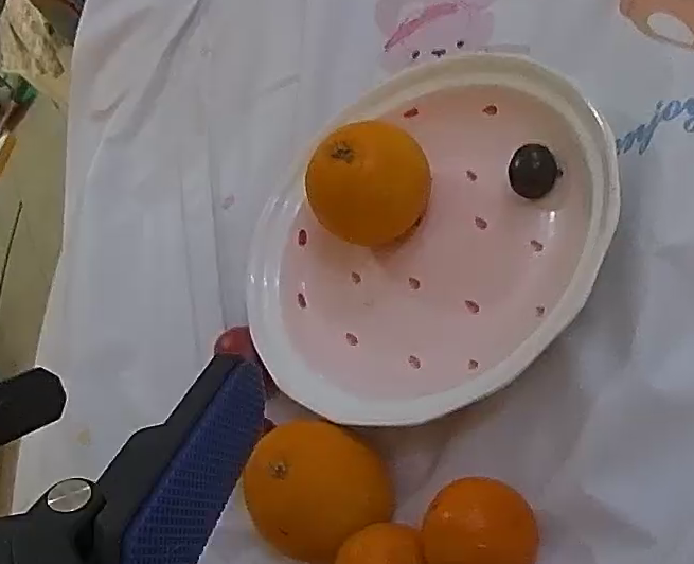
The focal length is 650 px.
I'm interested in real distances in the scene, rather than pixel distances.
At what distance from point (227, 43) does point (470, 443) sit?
1.244ft

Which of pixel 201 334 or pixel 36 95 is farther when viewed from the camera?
pixel 36 95

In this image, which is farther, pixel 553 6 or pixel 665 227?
pixel 553 6

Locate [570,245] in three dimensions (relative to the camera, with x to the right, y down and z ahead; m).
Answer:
(0.095, -0.015, 0.269)

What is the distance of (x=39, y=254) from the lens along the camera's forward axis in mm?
1700

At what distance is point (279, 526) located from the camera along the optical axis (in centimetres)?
25.7

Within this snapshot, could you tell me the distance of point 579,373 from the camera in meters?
0.239

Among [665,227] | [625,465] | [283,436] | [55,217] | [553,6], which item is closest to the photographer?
[625,465]

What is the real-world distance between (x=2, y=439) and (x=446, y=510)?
15.3cm

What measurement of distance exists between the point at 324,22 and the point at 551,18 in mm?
170

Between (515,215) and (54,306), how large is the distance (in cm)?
34.4

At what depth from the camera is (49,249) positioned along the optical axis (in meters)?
1.679

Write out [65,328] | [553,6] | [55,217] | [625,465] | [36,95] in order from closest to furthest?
1. [625,465]
2. [553,6]
3. [65,328]
4. [55,217]
5. [36,95]

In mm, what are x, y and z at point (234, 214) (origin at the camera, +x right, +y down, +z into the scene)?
(-70, -40, 400)

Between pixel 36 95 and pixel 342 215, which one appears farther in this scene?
pixel 36 95

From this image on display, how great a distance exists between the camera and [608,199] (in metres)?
0.245

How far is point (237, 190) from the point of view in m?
0.408

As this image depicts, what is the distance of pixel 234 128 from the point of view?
1.442 feet

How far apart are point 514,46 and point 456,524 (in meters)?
0.258

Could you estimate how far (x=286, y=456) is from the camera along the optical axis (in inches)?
10.37

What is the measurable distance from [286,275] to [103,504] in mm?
272

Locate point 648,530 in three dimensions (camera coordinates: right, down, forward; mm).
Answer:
(98, 89, 197)

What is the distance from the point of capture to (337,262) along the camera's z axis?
0.351 meters
